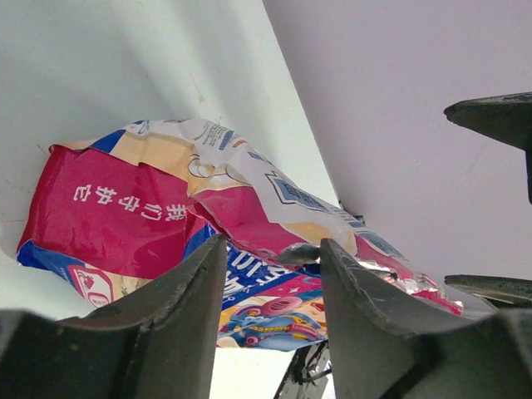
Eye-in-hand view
Please find the distance between the food bag at x=165, y=184 and the gripper's fingertips. Give it in m.
0.161
